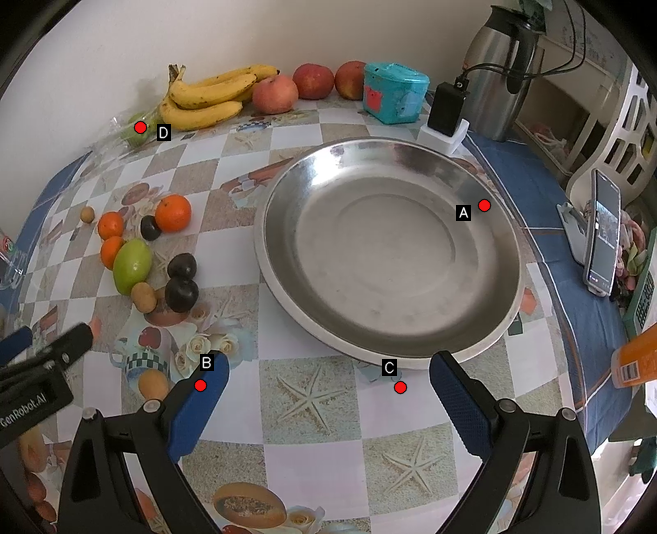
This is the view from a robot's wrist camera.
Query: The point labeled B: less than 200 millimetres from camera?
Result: yes
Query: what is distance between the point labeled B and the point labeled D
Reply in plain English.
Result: The distance separating the point labeled B and the point labeled D is roughly 478 millimetres.
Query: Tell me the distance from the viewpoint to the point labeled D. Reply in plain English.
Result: The depth at the point labeled D is 293 millimetres.
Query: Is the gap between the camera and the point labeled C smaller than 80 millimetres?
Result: no
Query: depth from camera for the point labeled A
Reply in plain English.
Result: The depth at the point labeled A is 213 millimetres.
